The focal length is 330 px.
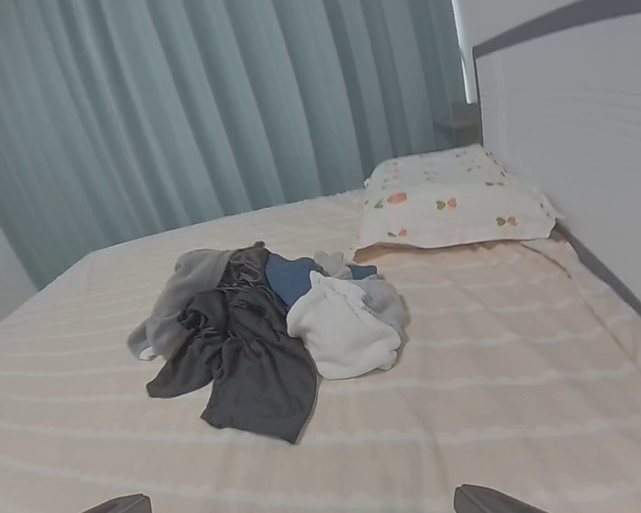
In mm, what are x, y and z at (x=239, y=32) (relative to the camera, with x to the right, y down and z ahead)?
(-340, -1034, 1386)

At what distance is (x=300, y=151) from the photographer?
62.88 inches

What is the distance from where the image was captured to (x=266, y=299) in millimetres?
519

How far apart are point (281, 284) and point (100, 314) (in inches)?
23.76

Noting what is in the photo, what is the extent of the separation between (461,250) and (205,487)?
62.4 cm

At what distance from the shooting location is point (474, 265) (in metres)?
0.609

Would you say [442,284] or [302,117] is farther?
[302,117]

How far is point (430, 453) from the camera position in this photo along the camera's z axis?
0.942ft

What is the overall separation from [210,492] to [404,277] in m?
0.477

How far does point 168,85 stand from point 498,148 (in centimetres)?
148.6

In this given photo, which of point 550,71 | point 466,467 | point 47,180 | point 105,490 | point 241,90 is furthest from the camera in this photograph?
point 47,180

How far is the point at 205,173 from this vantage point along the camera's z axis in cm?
169.8

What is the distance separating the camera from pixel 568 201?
0.579 meters

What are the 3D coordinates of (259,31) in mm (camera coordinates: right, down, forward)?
(-249, -1019, 1377)

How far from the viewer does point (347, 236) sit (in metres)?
0.861

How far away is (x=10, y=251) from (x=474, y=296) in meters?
3.256

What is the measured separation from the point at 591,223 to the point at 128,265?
54.00 inches

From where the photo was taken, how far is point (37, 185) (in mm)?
1854

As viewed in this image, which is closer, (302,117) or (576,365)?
(576,365)

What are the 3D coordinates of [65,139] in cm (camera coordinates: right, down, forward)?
(-151.8, -79.0, 169.1)

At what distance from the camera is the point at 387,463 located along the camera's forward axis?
0.287 m

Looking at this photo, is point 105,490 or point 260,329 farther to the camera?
point 260,329

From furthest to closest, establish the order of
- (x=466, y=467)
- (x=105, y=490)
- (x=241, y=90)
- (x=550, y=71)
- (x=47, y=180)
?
1. (x=47, y=180)
2. (x=241, y=90)
3. (x=550, y=71)
4. (x=105, y=490)
5. (x=466, y=467)
